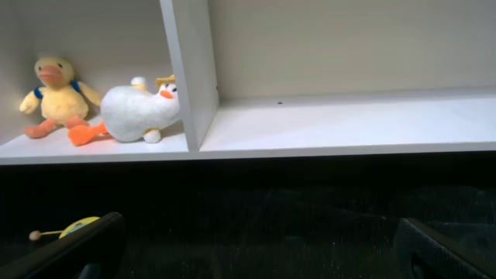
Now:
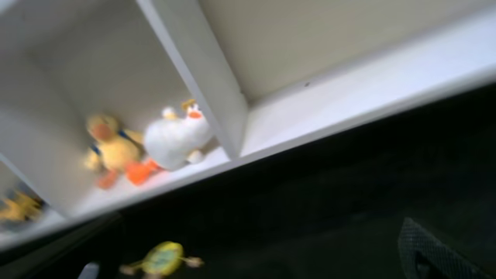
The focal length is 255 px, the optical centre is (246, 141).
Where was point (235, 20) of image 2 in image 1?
[235, 18]
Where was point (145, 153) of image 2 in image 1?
[95, 114]
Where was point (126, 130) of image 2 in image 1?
[81, 83]
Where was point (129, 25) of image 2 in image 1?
out of view
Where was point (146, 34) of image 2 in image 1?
out of view
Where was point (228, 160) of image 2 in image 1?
[186, 150]
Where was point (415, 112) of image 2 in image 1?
[362, 160]
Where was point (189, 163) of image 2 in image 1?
[143, 140]
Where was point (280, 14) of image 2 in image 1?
[277, 30]
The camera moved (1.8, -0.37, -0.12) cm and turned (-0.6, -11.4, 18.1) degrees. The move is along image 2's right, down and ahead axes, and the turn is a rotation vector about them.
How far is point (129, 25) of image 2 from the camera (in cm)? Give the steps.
In image 1: out of view, so can't triangulate
Depth by eye: about 42.2 cm
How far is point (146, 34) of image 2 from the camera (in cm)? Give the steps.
In image 1: out of view, so can't triangulate
Depth by eye: about 42.9 cm
